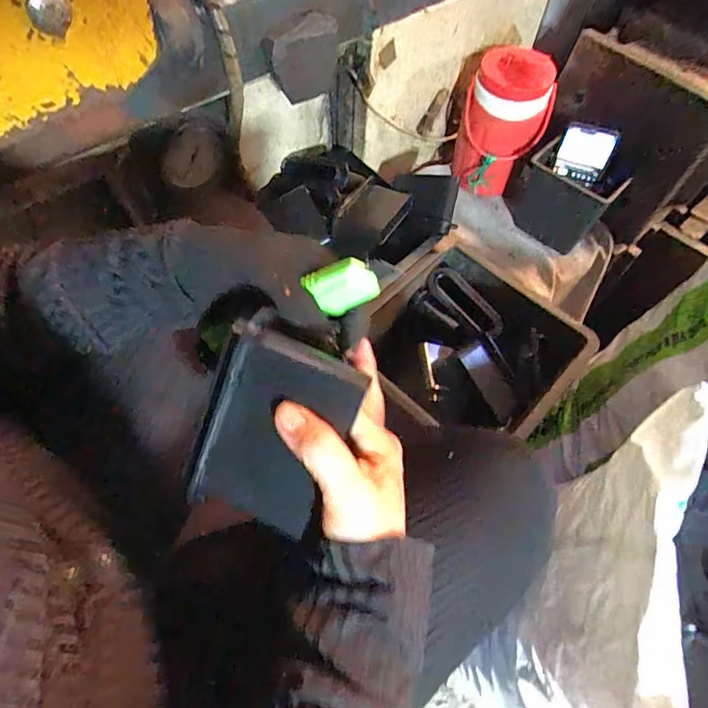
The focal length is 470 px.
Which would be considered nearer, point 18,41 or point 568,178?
point 18,41

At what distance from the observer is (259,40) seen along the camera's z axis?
1.572 ft

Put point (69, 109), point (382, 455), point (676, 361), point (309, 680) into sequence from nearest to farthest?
point (309, 680), point (382, 455), point (69, 109), point (676, 361)

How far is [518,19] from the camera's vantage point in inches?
30.22

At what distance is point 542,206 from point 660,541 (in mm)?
578

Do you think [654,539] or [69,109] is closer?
[654,539]

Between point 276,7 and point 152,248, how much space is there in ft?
1.14

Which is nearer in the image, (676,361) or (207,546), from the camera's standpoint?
(207,546)

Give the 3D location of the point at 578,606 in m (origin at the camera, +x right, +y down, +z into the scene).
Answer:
(0.192, 0.215, 0.401)

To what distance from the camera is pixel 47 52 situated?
0.35 m

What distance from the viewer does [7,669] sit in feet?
0.55

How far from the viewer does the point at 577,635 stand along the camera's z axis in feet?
1.30

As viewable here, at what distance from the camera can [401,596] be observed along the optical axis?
0.23m

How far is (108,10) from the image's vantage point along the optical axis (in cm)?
35.9

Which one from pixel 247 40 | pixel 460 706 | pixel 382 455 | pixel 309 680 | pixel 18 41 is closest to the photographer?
pixel 309 680

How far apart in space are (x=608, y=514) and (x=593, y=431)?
1.385 ft

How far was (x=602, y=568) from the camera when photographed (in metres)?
0.37

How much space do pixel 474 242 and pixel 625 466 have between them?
450mm

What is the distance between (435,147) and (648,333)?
1.539 feet

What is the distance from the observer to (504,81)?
2.138 feet

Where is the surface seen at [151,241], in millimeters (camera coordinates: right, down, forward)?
(-128, -71, 295)

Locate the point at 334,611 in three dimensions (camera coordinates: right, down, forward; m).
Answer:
(-0.010, 0.128, 0.234)

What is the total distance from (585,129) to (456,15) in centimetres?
24.0
